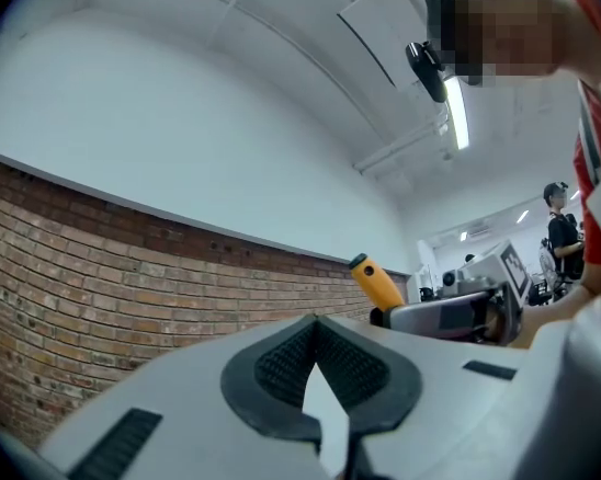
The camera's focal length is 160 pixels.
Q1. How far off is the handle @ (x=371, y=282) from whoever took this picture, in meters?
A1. 0.137 meters

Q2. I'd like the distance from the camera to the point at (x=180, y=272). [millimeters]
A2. 693 millimeters

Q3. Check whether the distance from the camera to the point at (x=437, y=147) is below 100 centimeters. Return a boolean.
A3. False

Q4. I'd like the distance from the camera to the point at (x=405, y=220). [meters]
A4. 3.046 meters

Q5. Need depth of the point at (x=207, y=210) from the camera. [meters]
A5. 0.724 meters

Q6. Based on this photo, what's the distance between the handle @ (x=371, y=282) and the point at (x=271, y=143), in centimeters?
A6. 129.9 centimeters

